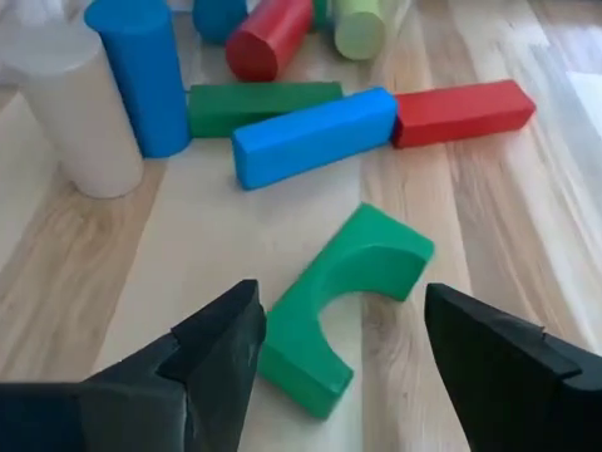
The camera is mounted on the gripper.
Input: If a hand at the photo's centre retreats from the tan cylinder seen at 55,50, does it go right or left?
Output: Right.
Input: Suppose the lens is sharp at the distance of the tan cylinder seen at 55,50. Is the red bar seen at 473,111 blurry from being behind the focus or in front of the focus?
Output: Behind the focus.
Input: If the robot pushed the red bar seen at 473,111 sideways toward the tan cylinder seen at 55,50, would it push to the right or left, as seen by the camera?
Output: Left.
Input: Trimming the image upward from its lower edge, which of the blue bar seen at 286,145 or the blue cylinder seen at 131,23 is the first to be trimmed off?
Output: The blue bar.
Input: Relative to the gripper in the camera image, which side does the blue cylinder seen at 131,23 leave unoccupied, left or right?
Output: Right.
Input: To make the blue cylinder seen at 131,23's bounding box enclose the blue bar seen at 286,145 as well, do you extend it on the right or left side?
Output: Right.
